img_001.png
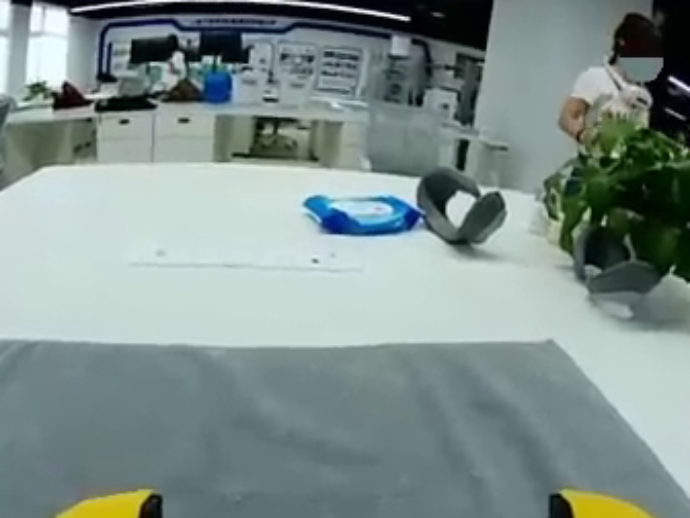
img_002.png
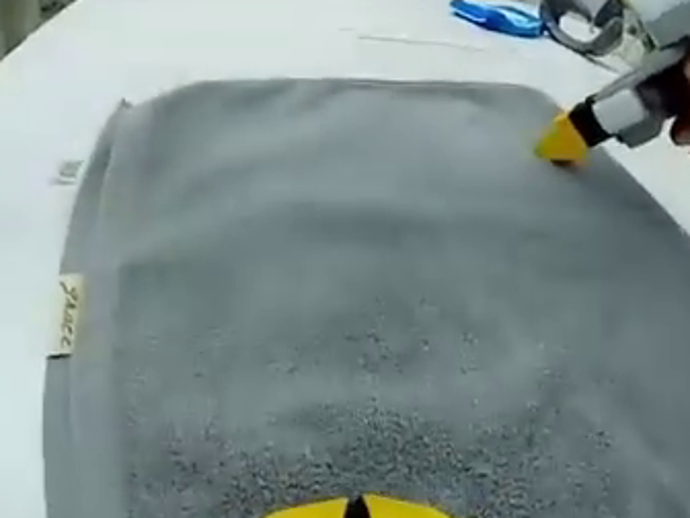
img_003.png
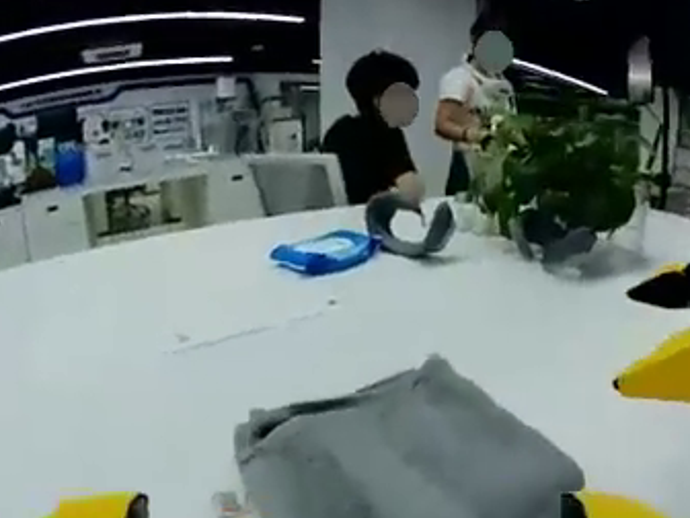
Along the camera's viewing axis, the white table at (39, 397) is 0.354m out.
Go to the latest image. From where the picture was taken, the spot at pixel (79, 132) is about 5.150m away.
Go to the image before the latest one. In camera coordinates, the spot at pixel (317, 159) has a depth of 0.253m.
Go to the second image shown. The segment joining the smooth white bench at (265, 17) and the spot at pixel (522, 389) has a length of 0.533m.
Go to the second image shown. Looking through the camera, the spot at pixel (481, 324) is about 0.177m away.
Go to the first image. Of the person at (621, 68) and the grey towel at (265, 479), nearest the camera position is the grey towel.
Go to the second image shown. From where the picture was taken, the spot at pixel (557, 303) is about 0.189m away.
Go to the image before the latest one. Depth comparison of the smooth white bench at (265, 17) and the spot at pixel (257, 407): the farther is the smooth white bench at (265, 17).
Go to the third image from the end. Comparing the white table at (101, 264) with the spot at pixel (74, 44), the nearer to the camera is the white table at (101, 264).
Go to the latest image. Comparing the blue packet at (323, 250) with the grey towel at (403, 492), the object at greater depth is the blue packet.
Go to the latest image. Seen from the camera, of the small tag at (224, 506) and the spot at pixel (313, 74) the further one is the spot at pixel (313, 74).
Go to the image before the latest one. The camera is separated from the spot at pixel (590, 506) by 0.120m.
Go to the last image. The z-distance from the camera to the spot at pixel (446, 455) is 0.246m.
